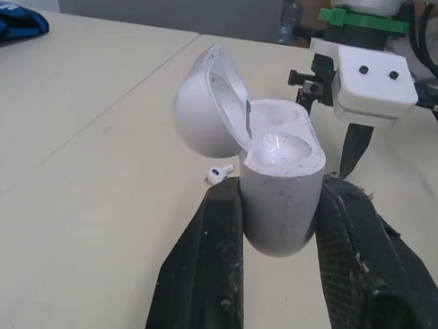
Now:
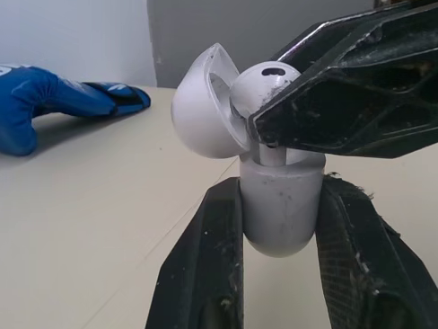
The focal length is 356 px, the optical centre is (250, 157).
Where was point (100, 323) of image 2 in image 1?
out of view
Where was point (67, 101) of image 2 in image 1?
out of view
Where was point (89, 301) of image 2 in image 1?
out of view
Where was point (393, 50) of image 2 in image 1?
moved
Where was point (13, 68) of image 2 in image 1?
out of view
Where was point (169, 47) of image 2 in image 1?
out of view
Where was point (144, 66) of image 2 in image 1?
out of view
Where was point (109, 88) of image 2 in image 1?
out of view
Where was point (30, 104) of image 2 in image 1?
out of view
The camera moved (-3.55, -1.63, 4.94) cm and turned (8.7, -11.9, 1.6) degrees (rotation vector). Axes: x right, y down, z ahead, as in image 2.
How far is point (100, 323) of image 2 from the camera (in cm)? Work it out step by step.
Match in image 1: out of view, so can't triangulate
Estimated depth ≈ 21.4 cm
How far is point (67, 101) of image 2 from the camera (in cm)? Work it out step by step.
Match in image 1: out of view, so can't triangulate
Estimated depth ≈ 44.7 cm
